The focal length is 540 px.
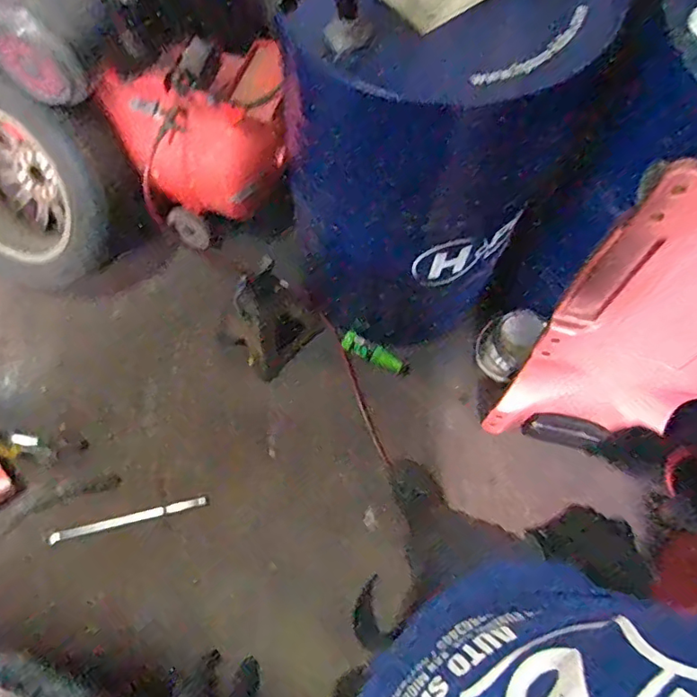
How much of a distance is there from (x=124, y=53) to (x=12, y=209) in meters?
0.607

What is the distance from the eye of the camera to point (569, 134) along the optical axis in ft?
3.455

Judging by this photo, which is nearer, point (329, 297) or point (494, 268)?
point (494, 268)

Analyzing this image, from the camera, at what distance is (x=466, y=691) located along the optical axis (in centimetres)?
31.3

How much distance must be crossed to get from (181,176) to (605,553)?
4.196 ft

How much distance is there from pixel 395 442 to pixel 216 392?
51.7 cm

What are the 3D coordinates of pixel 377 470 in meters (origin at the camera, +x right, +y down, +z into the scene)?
(0.076, 0.324, 1.420)

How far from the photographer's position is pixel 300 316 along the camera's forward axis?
1507 millimetres

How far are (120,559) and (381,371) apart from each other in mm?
839

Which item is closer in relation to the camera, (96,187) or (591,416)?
(591,416)

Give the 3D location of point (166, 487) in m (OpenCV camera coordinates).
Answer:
(-0.497, 0.380, 1.434)

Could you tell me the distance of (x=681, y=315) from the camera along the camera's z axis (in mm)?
1044

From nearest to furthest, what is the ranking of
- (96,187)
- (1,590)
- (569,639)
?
(569,639) < (1,590) < (96,187)

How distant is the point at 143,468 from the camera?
144.7 centimetres

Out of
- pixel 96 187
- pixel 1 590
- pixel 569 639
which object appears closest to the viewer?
pixel 569 639

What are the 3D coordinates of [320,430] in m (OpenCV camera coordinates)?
(-0.079, 0.228, 1.475)

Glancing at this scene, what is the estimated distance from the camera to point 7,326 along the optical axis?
1551mm

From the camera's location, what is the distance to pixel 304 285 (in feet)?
4.890

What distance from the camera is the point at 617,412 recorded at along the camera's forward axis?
1.268 m

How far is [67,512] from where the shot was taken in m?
1.380

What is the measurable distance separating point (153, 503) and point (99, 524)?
144 mm

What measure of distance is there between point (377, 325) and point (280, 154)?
50.5 centimetres

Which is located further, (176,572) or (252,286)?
(252,286)
